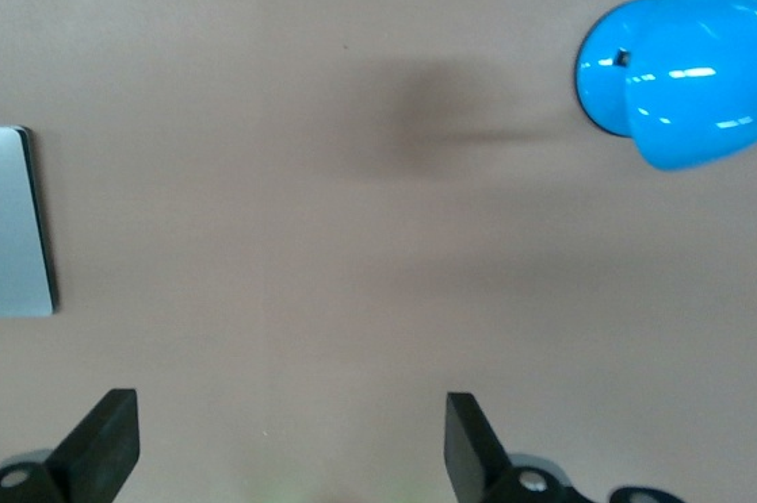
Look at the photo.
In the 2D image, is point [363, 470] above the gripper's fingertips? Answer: No.
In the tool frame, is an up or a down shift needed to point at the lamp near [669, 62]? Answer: Up.
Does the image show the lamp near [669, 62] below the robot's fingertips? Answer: No.
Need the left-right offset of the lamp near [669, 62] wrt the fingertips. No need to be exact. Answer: 9in right.
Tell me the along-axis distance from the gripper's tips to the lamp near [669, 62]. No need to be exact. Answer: 6in.
